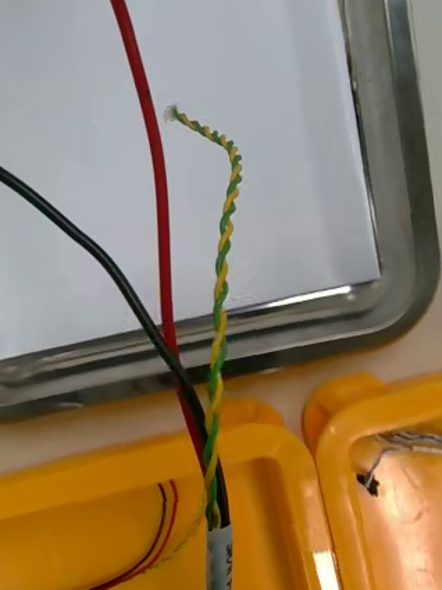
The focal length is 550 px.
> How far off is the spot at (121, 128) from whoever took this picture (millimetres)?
280 millimetres
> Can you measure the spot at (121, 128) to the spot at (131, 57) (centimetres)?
3.3 centimetres
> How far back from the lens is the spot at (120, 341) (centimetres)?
29.2 centimetres
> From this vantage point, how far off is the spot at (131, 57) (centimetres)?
27.6 centimetres
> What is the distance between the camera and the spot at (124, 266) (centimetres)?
28.8 centimetres
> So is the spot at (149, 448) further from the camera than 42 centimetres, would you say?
no
